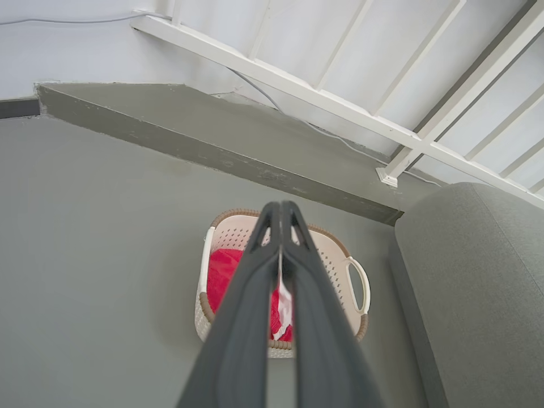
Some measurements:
Question: So how far away from us is the spot at [387, 281] in this picture? Give it in centimetres. A rough figure will do.
Answer: The camera is 74 centimetres from the spot at [387, 281].

Question: Order the spot at [205, 92] and the spot at [118, 283] by distance to the camera: which is closest?
Answer: That would be the spot at [118, 283].

Question: the camera and the spot at [334, 246] less than 80 centimetres apart? Yes or no?
Answer: yes

